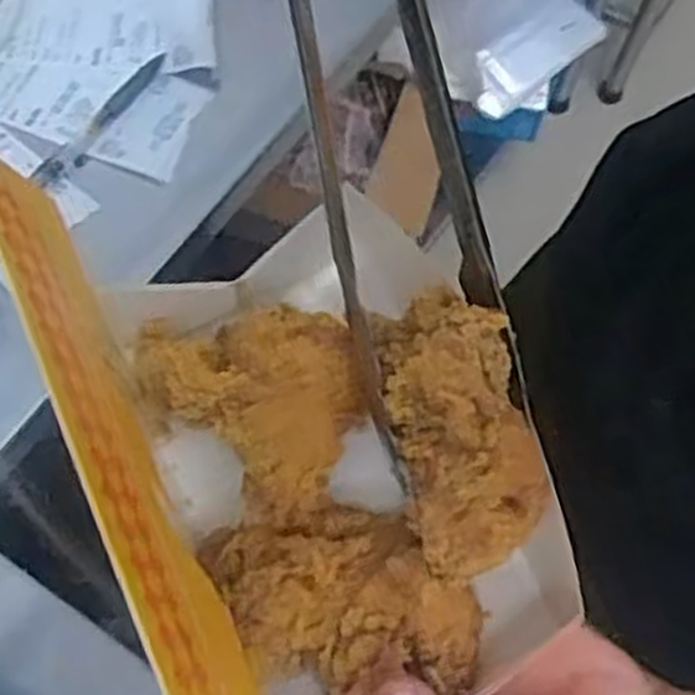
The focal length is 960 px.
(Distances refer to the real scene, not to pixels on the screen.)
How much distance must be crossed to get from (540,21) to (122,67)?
91.7 centimetres

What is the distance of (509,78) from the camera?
1.360 metres

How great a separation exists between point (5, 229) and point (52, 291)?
1.9 cm

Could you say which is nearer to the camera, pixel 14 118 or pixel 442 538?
pixel 442 538

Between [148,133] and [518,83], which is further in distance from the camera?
[518,83]

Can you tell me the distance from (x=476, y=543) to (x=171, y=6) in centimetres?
49.0

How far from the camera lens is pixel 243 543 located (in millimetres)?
336

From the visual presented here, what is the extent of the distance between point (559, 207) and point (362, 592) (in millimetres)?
1745

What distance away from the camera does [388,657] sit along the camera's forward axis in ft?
1.012

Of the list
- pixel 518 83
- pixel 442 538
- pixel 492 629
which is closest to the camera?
pixel 442 538

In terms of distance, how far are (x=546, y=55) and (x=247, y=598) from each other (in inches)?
48.12

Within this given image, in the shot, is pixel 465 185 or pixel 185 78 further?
pixel 185 78

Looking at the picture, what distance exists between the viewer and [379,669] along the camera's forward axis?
0.306 m

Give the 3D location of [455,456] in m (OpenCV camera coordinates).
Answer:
(0.034, 0.035, 0.307)

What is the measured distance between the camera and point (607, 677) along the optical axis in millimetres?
344

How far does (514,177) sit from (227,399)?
65.58 inches

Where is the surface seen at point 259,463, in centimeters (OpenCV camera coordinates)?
(-3.0, 4.0, 33.0)

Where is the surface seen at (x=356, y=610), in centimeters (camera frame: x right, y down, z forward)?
(0.3, 8.7, 31.6)

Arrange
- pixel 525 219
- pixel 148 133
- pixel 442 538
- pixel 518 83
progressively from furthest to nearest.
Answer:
pixel 525 219 → pixel 518 83 → pixel 148 133 → pixel 442 538

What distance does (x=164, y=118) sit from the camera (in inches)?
25.01

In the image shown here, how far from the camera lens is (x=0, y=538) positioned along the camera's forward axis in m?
0.530

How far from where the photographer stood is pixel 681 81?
228.8 cm

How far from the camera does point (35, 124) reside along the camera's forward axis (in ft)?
2.068
